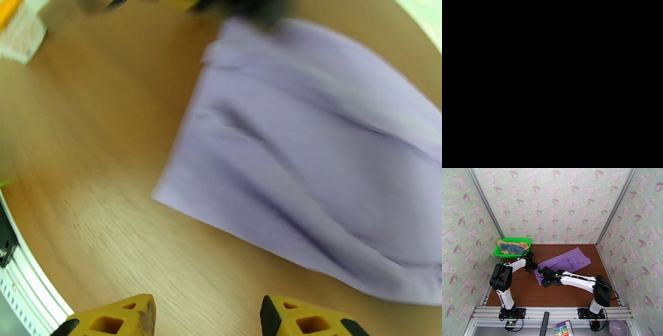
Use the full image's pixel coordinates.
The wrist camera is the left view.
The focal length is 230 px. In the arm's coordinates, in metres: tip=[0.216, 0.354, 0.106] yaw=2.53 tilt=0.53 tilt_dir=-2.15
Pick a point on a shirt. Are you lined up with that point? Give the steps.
Shirt: at (315, 166)
Spot straight below the gripper: (218, 249)
Offset right in the image: about 0.084 m
Offset up in the image: about 0.068 m
Image right, in the arm's axes = (cos(yaw), sin(yaw)) = (cos(2.53), sin(2.53)) = (-0.819, 0.574)
Image up, in the arm's axes = (-sin(yaw), cos(yaw)) = (-0.574, -0.819)
Move = offset right * image right + offset up * image up = 0.084 * (-0.819, 0.574) + 0.068 * (-0.574, -0.819) = (-0.108, -0.007) m
New position = tip + move = (0.216, 0.354) + (-0.108, -0.007) = (0.108, 0.347) m
Length of the move = sqrt((-0.108)^2 + (-0.007)^2) = 0.108 m
Lined up (within 0.02 m)? 0.108 >= 0.02, so no
